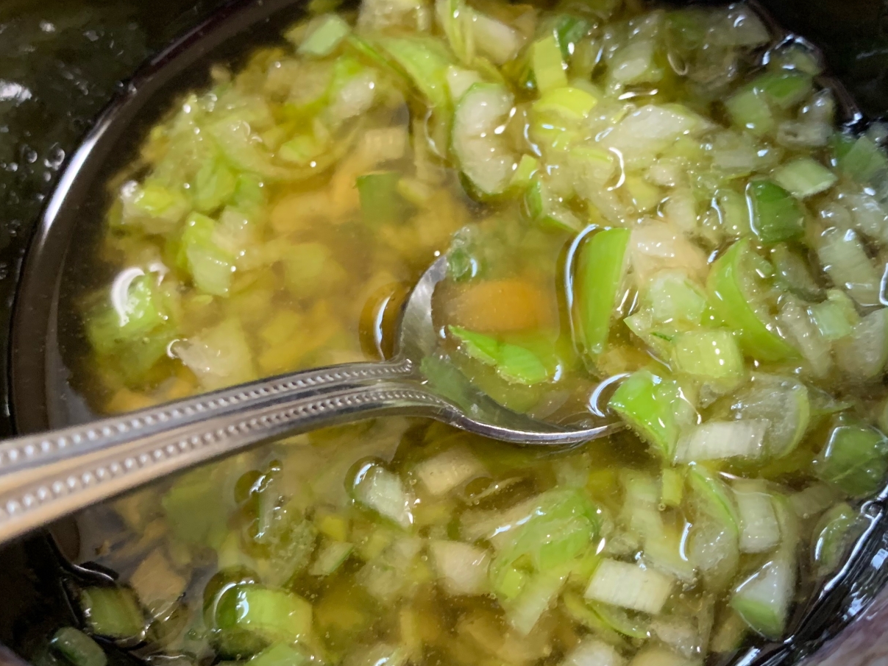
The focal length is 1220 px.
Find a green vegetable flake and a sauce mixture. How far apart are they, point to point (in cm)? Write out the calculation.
Green vegetable flake: pixel (502, 357), depth ≈ 15.0 cm
Sauce mixture: pixel (546, 308), depth ≈ 15.6 cm
Difference across the image ≈ 0.9 cm
Depth difference = 15.6 - 15.0 = 0.6 cm
Total distance = sqrt(difference across the image^2 + depth difference^2) = sqrt(0.9^2 + 0.6^2) = 1.1 cm
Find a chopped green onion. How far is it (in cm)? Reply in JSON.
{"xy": [598, 285], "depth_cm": 15.1}
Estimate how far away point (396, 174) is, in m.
0.163
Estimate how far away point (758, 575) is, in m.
0.144
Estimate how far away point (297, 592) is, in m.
0.146
